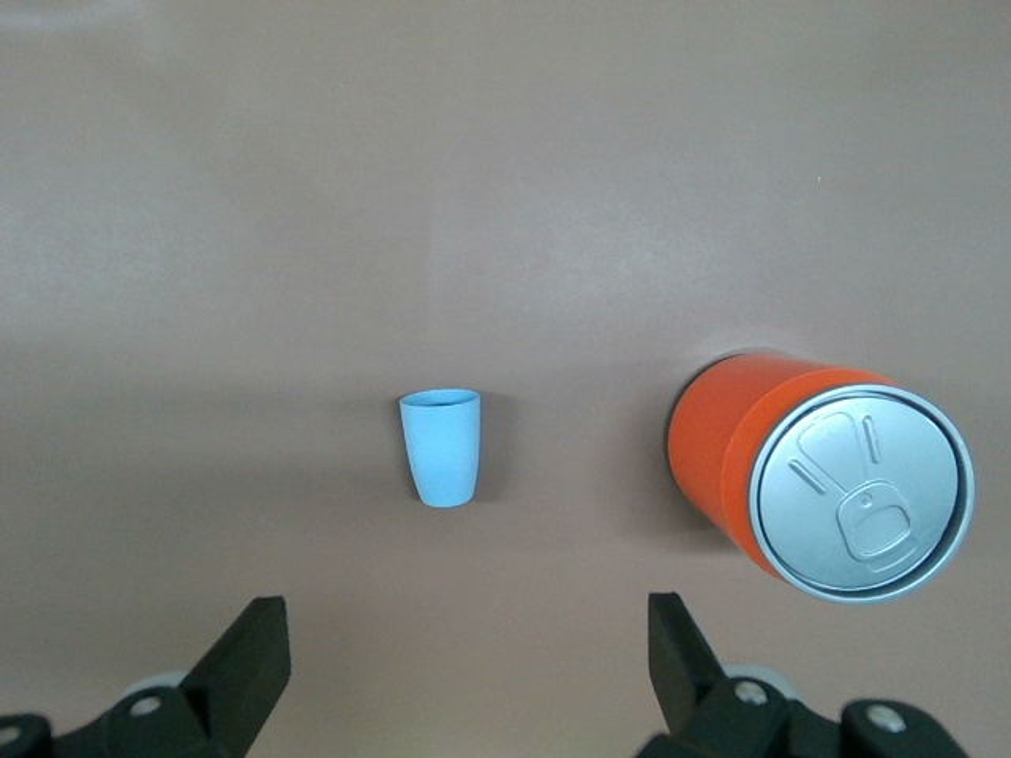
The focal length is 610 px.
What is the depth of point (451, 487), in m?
0.605
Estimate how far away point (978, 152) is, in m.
0.608
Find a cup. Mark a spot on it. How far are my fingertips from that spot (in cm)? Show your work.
Where the fingertips would meet: pixel (469, 603), depth ≈ 16.4 cm
Cup: pixel (439, 419), depth ≈ 58.5 cm
Forward = object depth - fingertip depth = 58.5 - 16.4 = 42.1 cm
Right of the fingertips ≈ -5.6 cm
Down from the fingertips ≈ -2.4 cm
Distance = sqrt(forward^2 + right^2 + down^2) = sqrt(42.1^2 + (-5.6)^2 + (-2.4)^2) = 42.5 cm
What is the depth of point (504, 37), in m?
0.599
